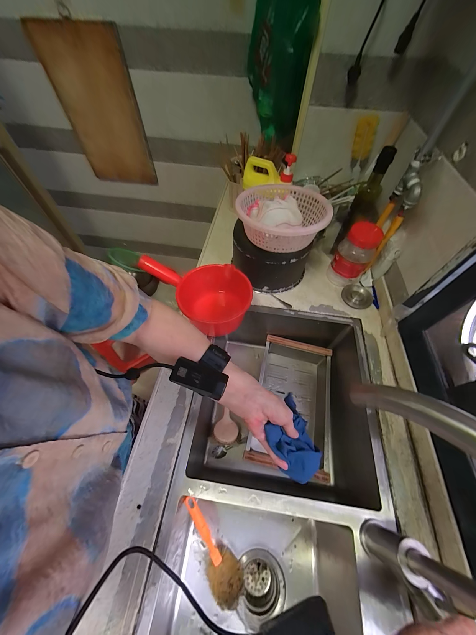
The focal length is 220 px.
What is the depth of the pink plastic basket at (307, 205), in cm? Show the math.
Edge pixels: (236, 212), (333, 212)
Real span parallel to the image plane ≈ 21.8 cm
Apparent span = 333 − 236 = 97 px
Distance from the camera = focal length × real span / apparent span = 220 × 21.8 / 97 = 49.4 cm
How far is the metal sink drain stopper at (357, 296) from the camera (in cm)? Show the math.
Edge pixels: (341, 296), (373, 296)
Real span parallel to the image plane ≈ 9.1 cm
Apparent span = 373 − 341 = 32 px
Distance from the camera = focal length × real span / apparent span = 220 × 9.1 / 32 = 62.6 cm
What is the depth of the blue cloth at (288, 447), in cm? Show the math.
Edge pixels: (284, 398), (319, 468)
Real span parallel to the image plane ≈ 12.8 cm
Apparent span = √((319 − 284)² + (468 − 398)²) = 78 px
Distance from the camera = focal length × real span / apparent span = 220 × 12.8 / 78 = 36.1 cm
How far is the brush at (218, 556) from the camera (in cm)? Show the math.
Edge pixels: (192, 496), (227, 610)
Real span parallel to the image plane ≈ 24.0 cm
Apparent span = √((227 − 192)² + (610 − 496)²) = 119 px
Distance from the camera = focal length × real span / apparent span = 220 × 24.0 / 119 = 44.4 cm
